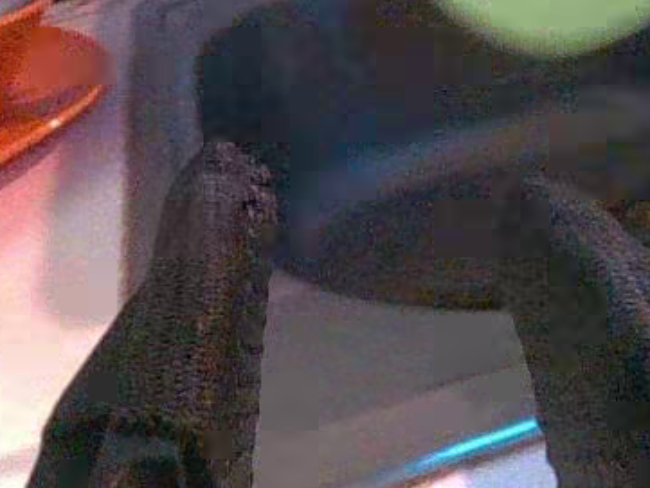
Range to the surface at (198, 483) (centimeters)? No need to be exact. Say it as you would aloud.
six centimetres
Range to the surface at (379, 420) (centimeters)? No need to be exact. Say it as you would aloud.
eighteen centimetres
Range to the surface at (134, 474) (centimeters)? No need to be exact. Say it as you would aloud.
six centimetres
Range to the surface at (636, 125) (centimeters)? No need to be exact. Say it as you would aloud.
fifty-five centimetres
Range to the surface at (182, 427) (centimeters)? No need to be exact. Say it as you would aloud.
six centimetres
